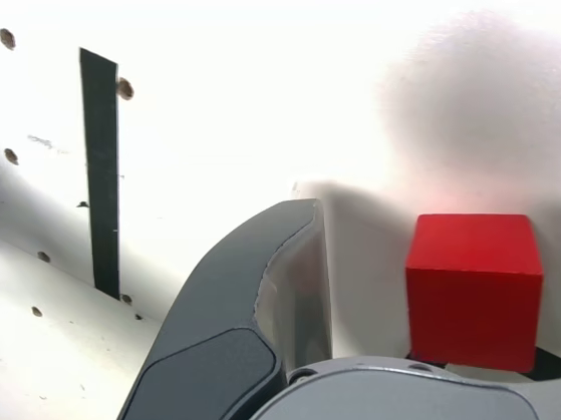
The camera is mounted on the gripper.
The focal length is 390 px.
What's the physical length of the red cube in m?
About 0.054 metres.

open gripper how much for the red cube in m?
About 0.037 metres.

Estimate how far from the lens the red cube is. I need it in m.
About 0.116 metres.

